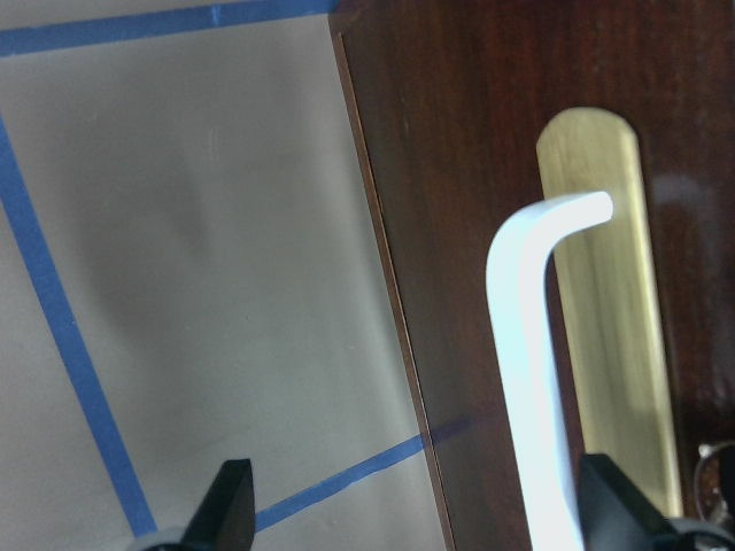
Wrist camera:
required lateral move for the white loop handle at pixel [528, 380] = right
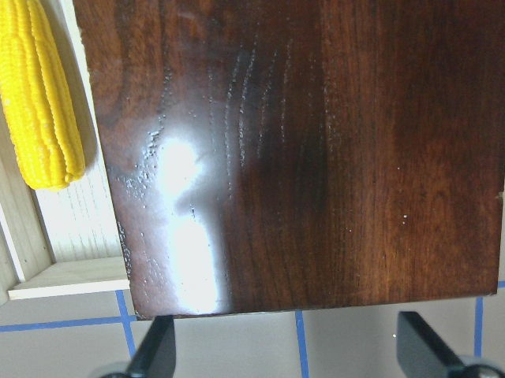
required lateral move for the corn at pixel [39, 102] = left
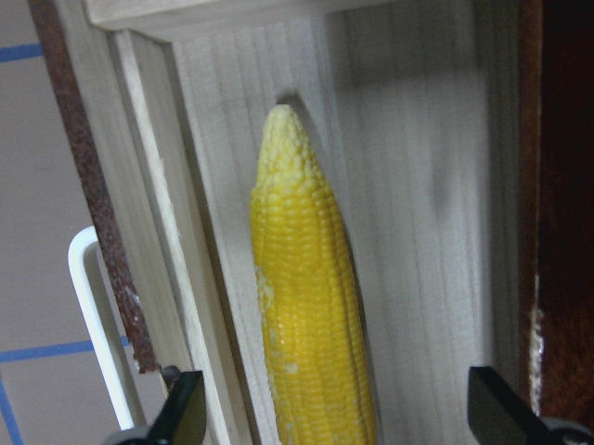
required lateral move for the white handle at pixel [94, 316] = left
